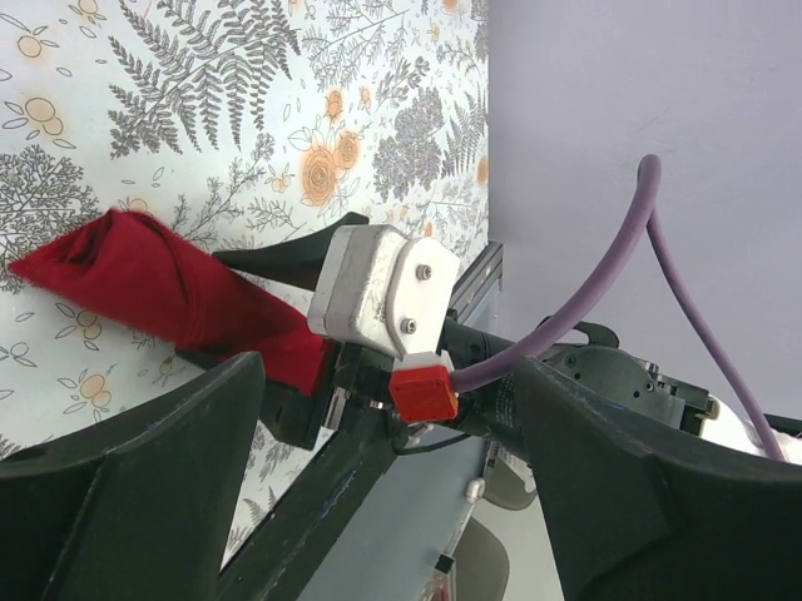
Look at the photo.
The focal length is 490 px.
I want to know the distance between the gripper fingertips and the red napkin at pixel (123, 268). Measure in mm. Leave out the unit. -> 149
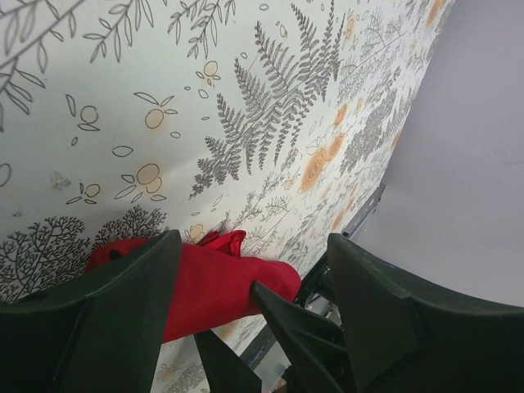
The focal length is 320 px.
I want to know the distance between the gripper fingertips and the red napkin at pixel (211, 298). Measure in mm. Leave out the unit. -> 60
